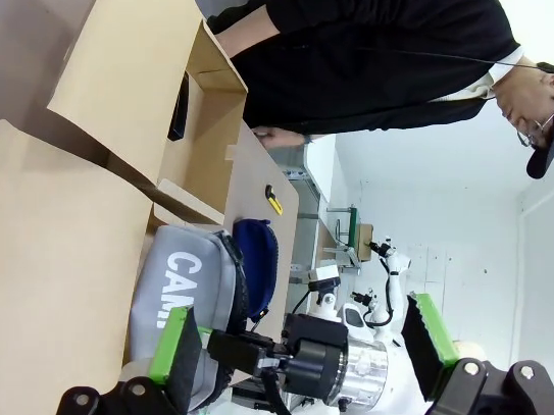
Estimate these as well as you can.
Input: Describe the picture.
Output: A sideways view shows a person in black by a table with an open cardboard box, a grey pouch, a dark blue pouch and a yellow-and-black tool, with robot arms in a white room.
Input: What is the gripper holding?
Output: The gripper isn't holding anything.
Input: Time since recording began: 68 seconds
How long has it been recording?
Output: It has been recording for 68 seconds.
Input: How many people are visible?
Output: One person
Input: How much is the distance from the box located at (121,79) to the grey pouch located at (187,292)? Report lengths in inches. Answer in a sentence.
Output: Between the box located at (121,79) and the grey pouch located at (187,292), the distance is 9 inches.
